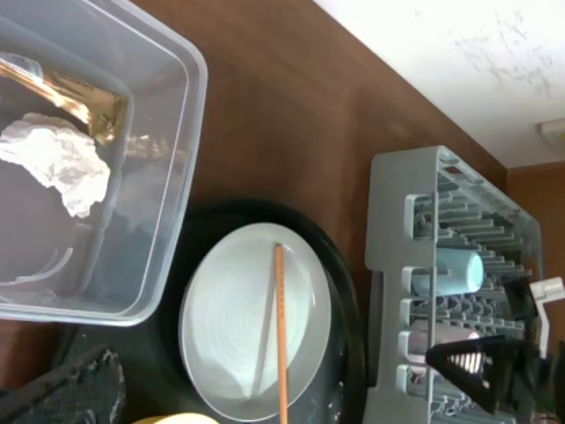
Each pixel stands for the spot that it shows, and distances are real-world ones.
how far between the spot at x=130, y=363 and the spot at x=210, y=98 -> 9.9 inches
What distance is the spot at x=33, y=264 from the camera at? -> 12.6 inches
what depth is the spot at x=210, y=98 at -> 17.5 inches
Give me the range from the camera to the spot at x=476, y=230. -> 30.1 inches
